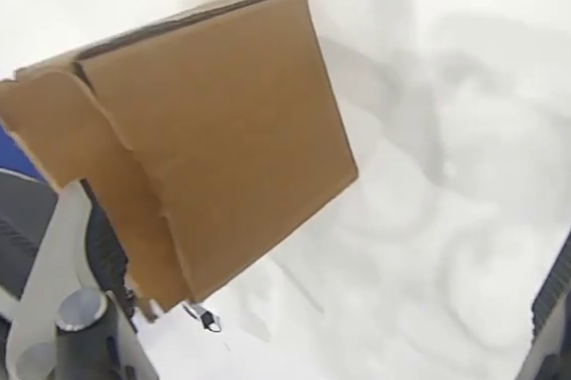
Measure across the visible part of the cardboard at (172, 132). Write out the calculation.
Actual size: about 8.7 cm
Endpoints: (138, 30), (224, 284)
Apparent size = sqrt((224 - 138)^2 + (284 - 30)^2) = 268 px
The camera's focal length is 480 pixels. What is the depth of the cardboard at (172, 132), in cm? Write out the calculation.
Depth = focal length * actual size / apparent size = 480 * 8.7 / 268 = 15.6 cm
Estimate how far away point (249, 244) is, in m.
0.168
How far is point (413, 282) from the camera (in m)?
0.198
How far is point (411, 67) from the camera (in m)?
0.150
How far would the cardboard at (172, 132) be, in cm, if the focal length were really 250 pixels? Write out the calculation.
Depth = focal length * actual size / apparent size = 250 * 8.7 / 268 = 8.1 cm
